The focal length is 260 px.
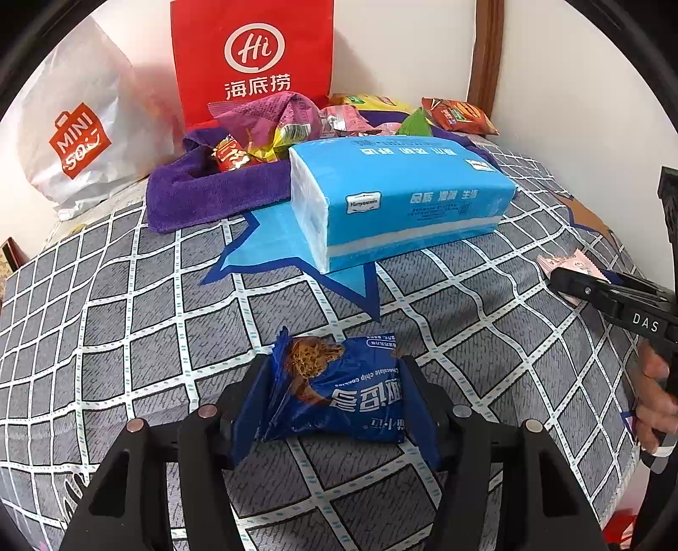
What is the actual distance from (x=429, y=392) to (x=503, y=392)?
60 mm

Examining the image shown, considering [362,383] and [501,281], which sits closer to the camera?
[362,383]

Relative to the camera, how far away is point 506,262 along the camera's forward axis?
17.2cm

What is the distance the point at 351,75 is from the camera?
391mm

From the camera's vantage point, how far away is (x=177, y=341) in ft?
0.413

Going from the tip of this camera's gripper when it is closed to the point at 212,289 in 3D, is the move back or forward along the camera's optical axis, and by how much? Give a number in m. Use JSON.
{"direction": "forward", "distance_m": 0.019}

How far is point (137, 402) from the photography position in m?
0.100

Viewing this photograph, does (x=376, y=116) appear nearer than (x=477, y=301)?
No

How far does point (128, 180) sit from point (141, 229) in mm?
186

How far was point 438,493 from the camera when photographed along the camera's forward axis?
81mm

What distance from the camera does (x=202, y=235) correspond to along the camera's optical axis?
7.14 inches

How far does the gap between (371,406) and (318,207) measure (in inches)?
3.97

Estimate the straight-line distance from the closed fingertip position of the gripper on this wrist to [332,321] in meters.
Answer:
0.022

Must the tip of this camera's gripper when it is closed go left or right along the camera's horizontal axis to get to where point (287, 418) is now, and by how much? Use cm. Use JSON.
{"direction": "left", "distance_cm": 1.9}

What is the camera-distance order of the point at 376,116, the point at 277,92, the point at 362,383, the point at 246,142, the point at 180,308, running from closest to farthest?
1. the point at 362,383
2. the point at 180,308
3. the point at 246,142
4. the point at 277,92
5. the point at 376,116

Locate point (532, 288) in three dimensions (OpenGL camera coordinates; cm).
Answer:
(15.0, 0.5, -15.5)

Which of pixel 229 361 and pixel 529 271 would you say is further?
pixel 529 271

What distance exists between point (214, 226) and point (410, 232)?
14.8 cm

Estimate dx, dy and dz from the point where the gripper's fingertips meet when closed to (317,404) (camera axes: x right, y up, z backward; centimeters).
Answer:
(-0.7, -0.8, 3.4)

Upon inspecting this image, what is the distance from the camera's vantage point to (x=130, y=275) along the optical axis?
0.507 feet

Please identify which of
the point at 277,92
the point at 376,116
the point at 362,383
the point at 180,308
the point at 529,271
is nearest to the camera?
the point at 362,383

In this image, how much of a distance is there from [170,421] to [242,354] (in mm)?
52

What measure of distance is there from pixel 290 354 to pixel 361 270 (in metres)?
0.075

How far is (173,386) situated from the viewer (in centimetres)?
10.9

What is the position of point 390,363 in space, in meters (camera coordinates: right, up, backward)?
(0.024, -0.030, -0.109)

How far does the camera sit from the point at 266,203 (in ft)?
0.655

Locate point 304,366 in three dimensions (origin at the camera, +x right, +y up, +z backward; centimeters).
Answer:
(-1.2, -3.0, -10.7)
